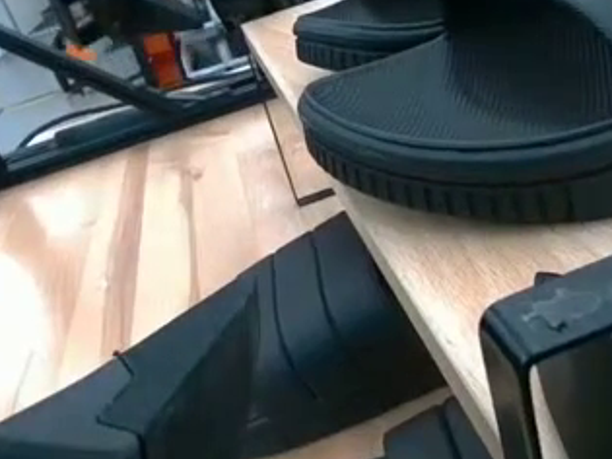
Looking through the camera, the surface at column 222, row 347 is about 8 centimeters away.
The camera sees the surface at column 74, row 156 at a depth of 56 centimeters.
The estimated depth of the surface at column 306, row 191 from the camera is 41 centimeters.
From where the picture was taken, the surface at column 195, row 197 is about 45 centimeters away.
As far as I can tell, the surface at column 236, row 119 is 53 centimeters from the camera.
The photo places the surface at column 24, row 172 at a depth of 56 centimeters.
